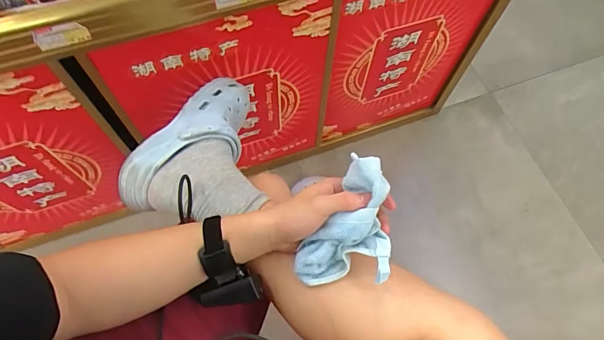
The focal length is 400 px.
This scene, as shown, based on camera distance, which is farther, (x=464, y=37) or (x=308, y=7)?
(x=464, y=37)

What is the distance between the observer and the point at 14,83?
573mm

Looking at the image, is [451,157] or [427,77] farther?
[451,157]

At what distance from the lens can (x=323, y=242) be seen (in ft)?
1.441

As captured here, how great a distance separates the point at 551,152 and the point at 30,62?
55.01 inches

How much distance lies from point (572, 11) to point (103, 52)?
5.232 ft

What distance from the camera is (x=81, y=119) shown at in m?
0.699

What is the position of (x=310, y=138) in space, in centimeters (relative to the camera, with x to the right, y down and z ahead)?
(2.5, -9.2, 114.4)

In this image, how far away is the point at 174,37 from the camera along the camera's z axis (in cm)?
61.9

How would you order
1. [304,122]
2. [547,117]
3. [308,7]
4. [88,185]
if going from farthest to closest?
[547,117] → [304,122] → [88,185] → [308,7]

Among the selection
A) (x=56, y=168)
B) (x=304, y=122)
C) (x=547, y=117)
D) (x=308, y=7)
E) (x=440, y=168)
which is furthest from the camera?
(x=547, y=117)

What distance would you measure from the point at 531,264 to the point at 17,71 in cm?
126.1

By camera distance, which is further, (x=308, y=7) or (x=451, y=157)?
(x=451, y=157)

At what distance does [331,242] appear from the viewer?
44.5cm

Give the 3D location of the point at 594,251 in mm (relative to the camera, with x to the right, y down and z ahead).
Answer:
(848, 236, 1148)

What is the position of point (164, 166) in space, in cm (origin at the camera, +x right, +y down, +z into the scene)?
(-18.8, -0.5, 54.1)

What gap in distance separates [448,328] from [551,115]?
119.9 cm

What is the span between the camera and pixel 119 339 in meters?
0.456

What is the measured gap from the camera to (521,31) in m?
1.429

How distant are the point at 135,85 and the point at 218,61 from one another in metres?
0.148

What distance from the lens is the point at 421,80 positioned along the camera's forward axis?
1.098 metres

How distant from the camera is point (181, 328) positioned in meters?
0.472

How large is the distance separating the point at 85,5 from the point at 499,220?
1.138m
